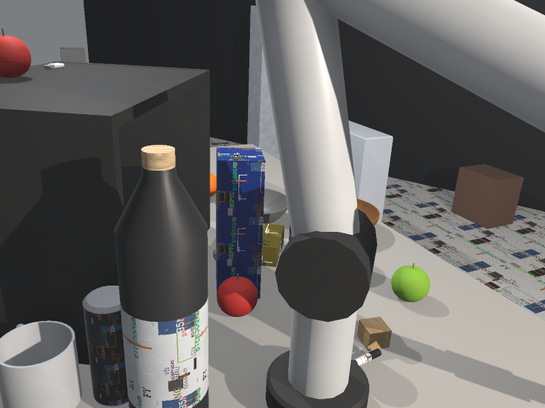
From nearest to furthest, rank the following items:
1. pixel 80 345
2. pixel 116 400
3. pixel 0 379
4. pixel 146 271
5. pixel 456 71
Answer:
1. pixel 456 71
2. pixel 146 271
3. pixel 0 379
4. pixel 116 400
5. pixel 80 345

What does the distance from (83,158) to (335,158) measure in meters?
0.27

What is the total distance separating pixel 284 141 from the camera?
452mm

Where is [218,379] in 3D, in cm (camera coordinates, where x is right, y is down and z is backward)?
(-6.8, 22.0, -60.9)

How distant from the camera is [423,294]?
769mm

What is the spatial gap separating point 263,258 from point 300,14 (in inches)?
21.29

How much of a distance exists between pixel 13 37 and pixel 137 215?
0.44 m

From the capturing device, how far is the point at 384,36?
386mm

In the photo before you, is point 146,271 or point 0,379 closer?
point 146,271

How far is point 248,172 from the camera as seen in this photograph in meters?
0.70

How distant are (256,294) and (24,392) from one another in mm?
326

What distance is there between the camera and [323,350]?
0.51 m

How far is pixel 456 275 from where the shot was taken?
0.88 meters

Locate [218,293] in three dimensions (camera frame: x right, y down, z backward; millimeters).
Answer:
(-80, 133, -722)

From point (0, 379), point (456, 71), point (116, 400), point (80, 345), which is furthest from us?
point (80, 345)

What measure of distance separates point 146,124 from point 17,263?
44.1 cm

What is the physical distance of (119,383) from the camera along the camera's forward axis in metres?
0.55

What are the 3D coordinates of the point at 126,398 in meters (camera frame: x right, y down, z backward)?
(-0.168, 0.224, -0.558)

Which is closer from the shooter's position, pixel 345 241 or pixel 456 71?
pixel 456 71

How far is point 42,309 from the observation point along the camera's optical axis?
0.60m

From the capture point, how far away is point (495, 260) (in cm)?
264.6

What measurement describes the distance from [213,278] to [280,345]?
0.21m
